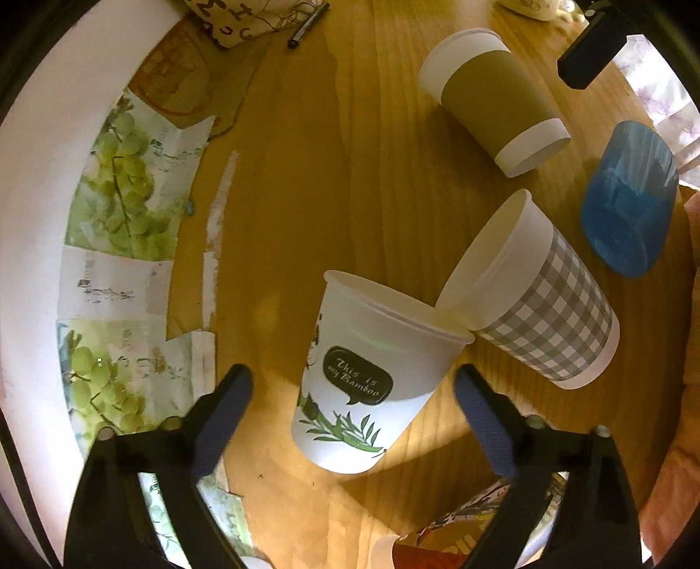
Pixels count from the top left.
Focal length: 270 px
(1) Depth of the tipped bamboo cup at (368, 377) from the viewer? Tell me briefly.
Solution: 94 mm, roughly.
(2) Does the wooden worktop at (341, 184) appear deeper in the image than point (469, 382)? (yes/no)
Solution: yes
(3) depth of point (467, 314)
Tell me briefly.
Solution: 95 mm from the camera.
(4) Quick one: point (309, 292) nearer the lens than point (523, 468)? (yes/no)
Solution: no
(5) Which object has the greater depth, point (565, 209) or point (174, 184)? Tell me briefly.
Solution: Point (174, 184) sits farther back.
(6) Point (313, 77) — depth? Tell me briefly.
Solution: 188 mm from the camera.
